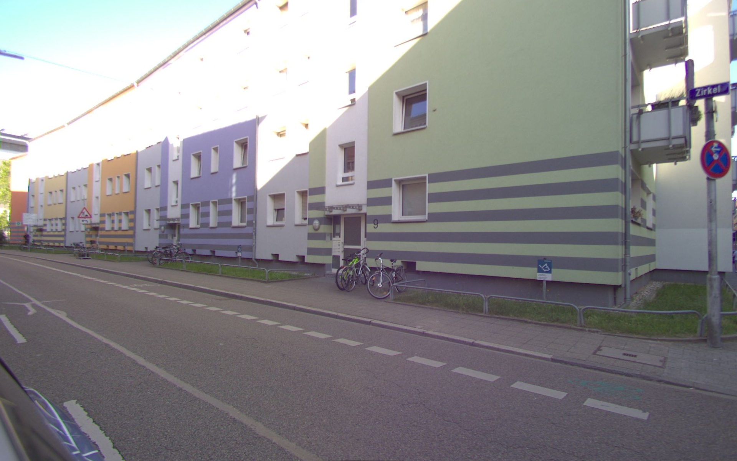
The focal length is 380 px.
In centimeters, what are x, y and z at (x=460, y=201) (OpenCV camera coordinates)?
(268, -75, 1053)

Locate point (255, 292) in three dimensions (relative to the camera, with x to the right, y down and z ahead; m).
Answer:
(-3.07, 1.77, 10.98)

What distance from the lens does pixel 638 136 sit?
9.33 meters

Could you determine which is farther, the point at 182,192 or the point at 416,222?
the point at 182,192

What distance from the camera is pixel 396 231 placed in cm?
1191

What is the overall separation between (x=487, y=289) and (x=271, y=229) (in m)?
9.63

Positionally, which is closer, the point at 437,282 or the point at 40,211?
the point at 437,282

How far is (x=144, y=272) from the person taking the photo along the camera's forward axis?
17.2 m

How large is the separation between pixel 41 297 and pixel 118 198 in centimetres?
2289

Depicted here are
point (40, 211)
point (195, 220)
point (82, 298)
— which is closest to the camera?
point (82, 298)

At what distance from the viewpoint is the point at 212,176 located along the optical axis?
1987cm

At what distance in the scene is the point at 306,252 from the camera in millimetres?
14749

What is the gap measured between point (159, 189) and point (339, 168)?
16.1 m

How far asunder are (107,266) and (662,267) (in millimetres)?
25767

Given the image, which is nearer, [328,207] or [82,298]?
[82,298]

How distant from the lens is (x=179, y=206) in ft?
74.1

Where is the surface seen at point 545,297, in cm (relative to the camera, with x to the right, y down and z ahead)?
(433, 159, 909)

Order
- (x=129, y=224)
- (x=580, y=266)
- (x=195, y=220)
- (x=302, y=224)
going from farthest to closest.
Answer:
(x=129, y=224), (x=195, y=220), (x=302, y=224), (x=580, y=266)

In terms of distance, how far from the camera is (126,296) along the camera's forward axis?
1054 cm

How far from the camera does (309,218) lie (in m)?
14.7

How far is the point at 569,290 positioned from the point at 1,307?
12525 millimetres

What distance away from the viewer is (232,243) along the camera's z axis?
60.3 feet

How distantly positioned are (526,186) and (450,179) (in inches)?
80.9
